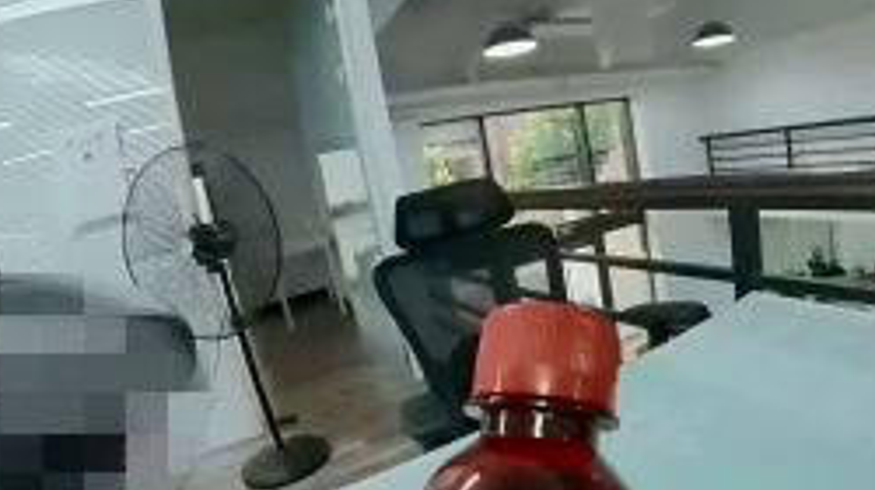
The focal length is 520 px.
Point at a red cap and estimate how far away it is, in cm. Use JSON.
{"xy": [547, 362], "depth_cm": 10.2}
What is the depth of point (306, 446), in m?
2.261
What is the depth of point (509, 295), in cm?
146.1
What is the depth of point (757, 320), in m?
0.878
